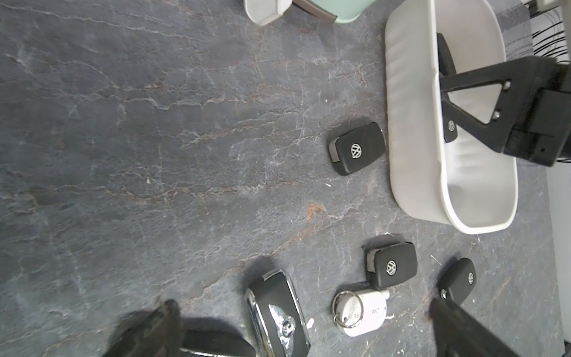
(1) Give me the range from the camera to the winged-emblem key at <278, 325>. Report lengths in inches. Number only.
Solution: 7.1
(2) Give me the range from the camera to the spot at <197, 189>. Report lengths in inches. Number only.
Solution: 7.0
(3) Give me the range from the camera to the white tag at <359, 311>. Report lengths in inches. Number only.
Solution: 8.8
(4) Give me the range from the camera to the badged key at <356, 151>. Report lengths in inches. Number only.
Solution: 9.0
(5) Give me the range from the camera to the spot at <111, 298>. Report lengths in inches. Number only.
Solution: 6.0
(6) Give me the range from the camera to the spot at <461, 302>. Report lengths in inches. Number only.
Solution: 11.9
